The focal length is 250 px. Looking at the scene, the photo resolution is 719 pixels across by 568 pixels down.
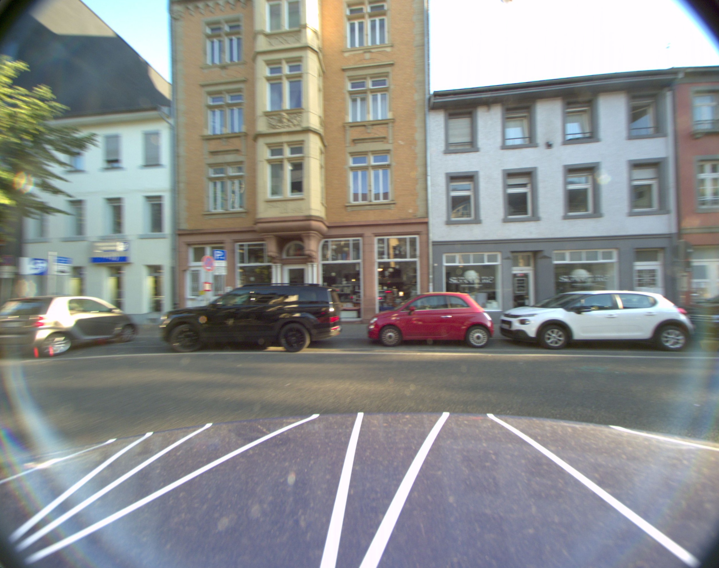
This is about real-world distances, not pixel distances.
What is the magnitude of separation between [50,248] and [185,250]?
24.3 feet

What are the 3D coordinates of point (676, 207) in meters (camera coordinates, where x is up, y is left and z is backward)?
(3.08, -12.22, -9.77)

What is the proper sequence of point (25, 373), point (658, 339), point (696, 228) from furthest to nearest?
point (696, 228)
point (658, 339)
point (25, 373)

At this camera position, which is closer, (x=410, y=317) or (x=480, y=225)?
(x=410, y=317)

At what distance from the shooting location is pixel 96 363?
241 inches

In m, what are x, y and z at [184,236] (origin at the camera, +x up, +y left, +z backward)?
(2.40, 8.37, -11.98)

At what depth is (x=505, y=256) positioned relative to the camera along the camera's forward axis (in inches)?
413

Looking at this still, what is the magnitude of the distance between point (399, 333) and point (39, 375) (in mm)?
7964

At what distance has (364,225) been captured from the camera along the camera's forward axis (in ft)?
36.0

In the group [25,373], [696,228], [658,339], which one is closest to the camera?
[25,373]

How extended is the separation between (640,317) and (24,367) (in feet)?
48.4

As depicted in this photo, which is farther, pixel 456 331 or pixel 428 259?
pixel 428 259

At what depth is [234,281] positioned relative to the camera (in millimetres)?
11857

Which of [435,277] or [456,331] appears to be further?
[435,277]

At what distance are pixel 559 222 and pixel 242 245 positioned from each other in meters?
13.7

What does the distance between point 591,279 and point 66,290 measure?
1009 inches

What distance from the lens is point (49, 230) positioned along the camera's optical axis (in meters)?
12.8

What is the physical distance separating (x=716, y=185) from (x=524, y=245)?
774cm

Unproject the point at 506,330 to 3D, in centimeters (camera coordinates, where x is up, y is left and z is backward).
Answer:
(-124, -410, -713)

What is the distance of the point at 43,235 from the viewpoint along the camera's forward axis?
1320 cm

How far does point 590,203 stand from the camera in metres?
10.4

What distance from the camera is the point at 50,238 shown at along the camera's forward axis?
42.2ft

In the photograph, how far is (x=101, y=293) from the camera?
12504 millimetres
